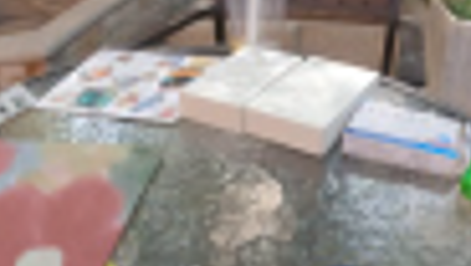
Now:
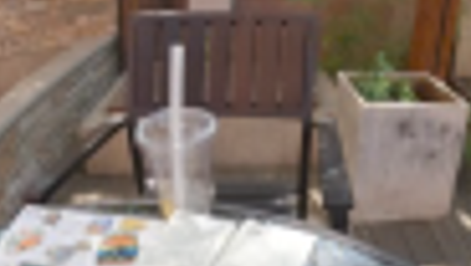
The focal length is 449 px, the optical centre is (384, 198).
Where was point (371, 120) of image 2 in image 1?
[459, 37]
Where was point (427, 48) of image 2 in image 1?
out of view
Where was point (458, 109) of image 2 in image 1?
out of view
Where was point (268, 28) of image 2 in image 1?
out of view
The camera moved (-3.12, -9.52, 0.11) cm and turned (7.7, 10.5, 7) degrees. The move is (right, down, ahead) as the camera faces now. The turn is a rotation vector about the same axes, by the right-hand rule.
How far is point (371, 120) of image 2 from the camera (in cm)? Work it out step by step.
In image 1: (459, 37)
Lens distortion: too large to triangulate
Depth ~ 154.9 cm
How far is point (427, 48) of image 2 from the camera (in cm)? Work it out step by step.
In image 1: out of view, so can't triangulate
Depth ~ 205.9 cm
